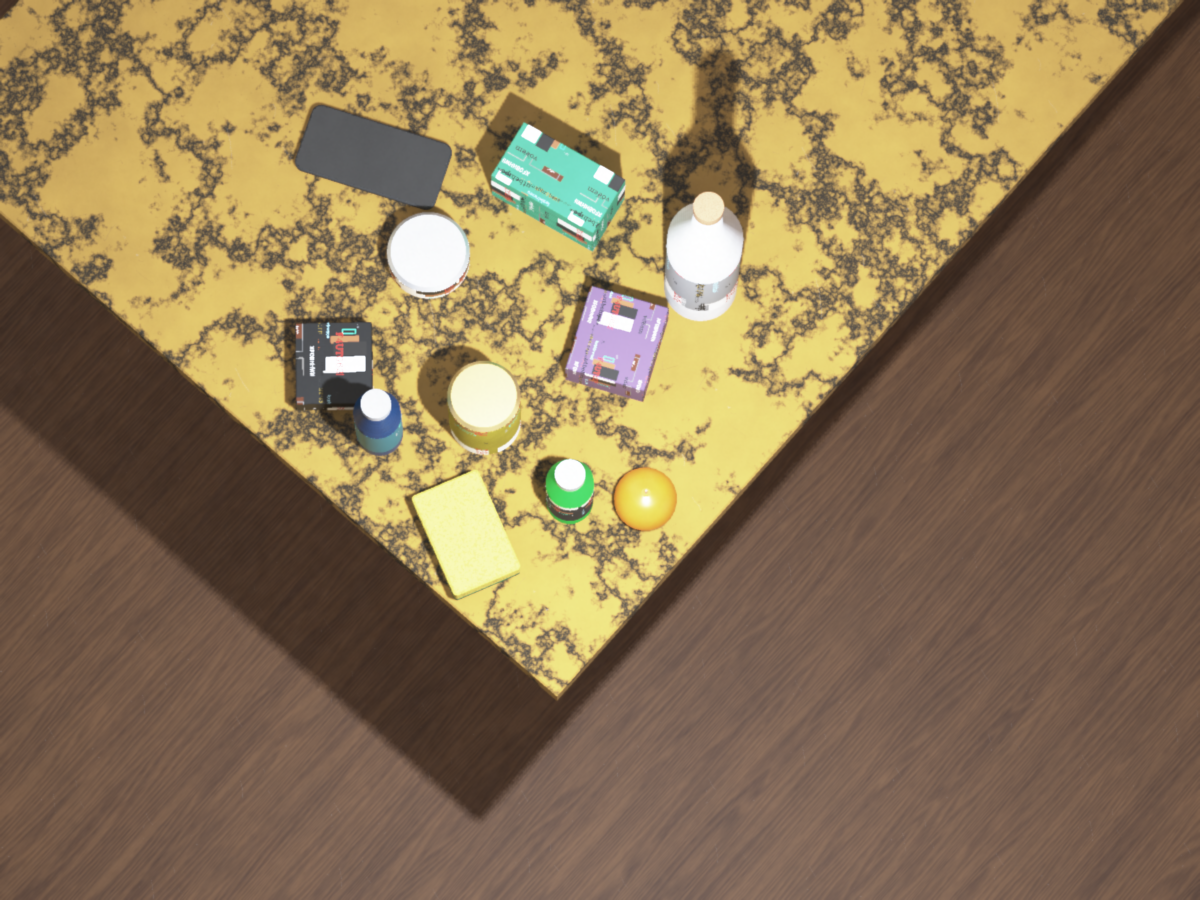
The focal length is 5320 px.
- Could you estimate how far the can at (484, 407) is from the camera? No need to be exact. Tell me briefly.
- Looks like 5.4 m.
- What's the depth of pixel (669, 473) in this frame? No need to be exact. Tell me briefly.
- Maybe 5.5 m.
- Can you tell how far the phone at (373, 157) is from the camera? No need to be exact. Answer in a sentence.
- I'd say 5.5 m.
